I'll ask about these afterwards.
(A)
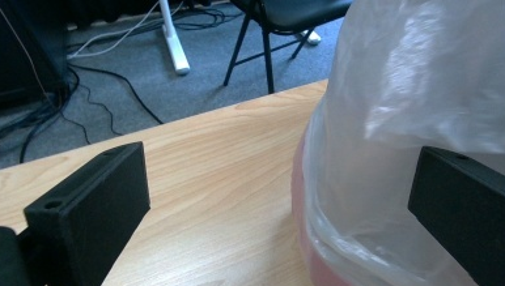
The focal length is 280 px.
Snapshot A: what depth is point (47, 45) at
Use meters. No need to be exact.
About 1.2m.
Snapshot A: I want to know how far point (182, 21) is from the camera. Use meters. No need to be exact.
About 1.8m.
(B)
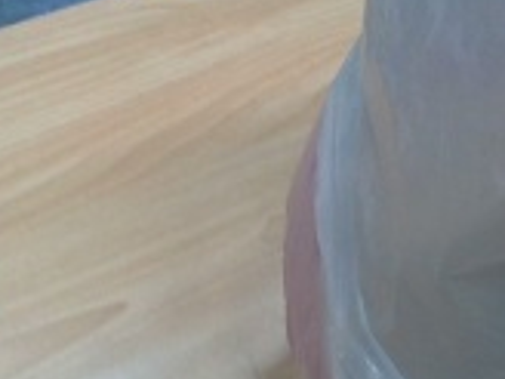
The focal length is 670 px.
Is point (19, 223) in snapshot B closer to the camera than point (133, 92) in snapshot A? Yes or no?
Yes.
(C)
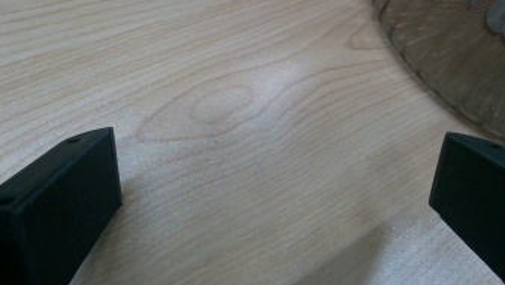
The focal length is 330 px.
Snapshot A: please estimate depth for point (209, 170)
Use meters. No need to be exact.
About 0.3m.
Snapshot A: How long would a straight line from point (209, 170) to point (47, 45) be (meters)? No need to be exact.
About 1.3m.
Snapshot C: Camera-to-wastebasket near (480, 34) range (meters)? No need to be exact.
About 0.1m.
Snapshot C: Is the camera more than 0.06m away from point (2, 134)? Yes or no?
Yes.
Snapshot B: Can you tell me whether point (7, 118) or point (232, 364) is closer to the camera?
Point (232, 364).
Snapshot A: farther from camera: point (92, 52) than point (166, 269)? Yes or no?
Yes.
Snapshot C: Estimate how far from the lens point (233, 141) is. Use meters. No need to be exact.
About 0.1m.
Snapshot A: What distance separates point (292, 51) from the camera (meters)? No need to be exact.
About 1.5m.
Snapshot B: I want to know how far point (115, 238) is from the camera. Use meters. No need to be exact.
About 0.3m.
